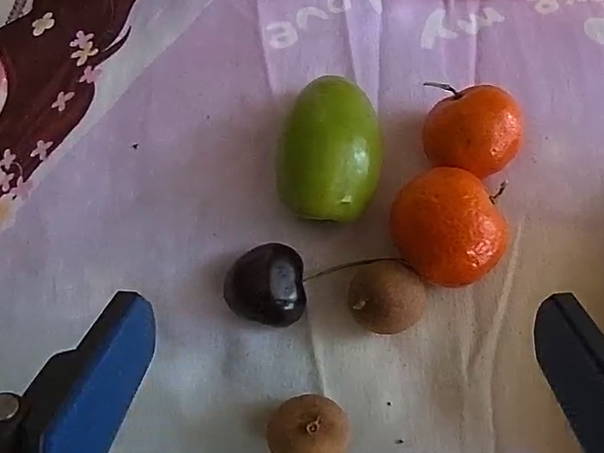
- Would you say the green fruit seen at (332, 137) is wider than 0.02m? True or false?
- true
- For a two-finger grasp, how wide is the dark cherry seen at (265, 284)? A rough figure will do.
- ~0.03m
- Is it the dark cherry seen at (265, 284) or the brown longan seen at (308, 431) that's farther from the camera?
- the dark cherry
